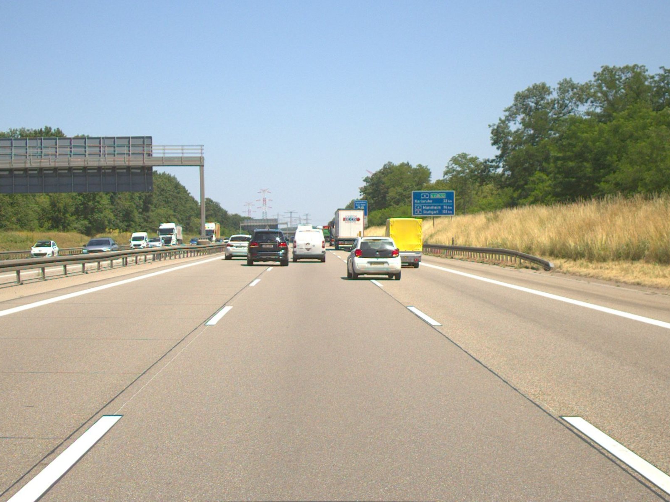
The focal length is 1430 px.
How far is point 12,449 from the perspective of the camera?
9807 mm

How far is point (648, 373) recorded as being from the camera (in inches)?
611

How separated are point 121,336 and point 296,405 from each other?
811cm

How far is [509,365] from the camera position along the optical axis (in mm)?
16214

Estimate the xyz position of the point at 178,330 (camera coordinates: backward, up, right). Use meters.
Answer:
(-21.41, -1.18, -2.35)

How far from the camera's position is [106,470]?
9044 millimetres

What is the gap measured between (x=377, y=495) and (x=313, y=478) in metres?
0.57

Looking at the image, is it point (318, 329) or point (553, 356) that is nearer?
point (553, 356)

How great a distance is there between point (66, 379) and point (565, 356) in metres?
6.37

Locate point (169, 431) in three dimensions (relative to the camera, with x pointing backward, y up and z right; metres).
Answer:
(-10.80, -1.35, -1.25)

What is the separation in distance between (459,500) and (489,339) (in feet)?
39.2

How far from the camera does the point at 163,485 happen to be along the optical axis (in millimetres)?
8563

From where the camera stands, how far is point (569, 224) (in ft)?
226

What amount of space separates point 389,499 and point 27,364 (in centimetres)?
874

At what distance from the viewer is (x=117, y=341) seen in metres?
19.5

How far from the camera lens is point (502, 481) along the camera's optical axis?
8706 mm

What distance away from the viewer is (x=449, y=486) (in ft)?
27.9

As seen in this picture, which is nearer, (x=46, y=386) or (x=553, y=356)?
(x=46, y=386)

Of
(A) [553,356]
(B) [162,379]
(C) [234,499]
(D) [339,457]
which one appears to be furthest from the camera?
(A) [553,356]

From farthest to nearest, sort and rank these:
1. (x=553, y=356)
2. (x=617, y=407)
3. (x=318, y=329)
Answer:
(x=318, y=329) > (x=553, y=356) > (x=617, y=407)

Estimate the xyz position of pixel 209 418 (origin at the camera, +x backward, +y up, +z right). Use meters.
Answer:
(-11.54, -1.34, -1.01)

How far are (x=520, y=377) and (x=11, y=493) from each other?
773cm

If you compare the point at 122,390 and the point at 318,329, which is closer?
the point at 122,390
